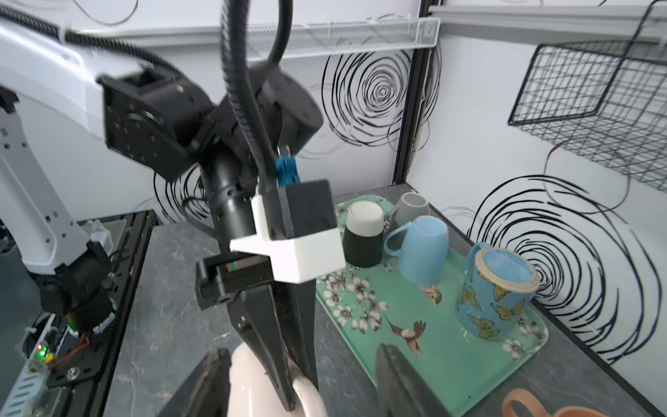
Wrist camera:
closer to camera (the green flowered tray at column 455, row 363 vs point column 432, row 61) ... the green flowered tray at column 455, row 363
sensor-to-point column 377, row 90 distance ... 77.8 centimetres
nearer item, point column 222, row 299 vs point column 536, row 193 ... point column 222, row 299
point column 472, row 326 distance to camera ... 49.2 centimetres
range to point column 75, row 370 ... 38.2 centimetres
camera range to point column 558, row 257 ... 56.1 centimetres
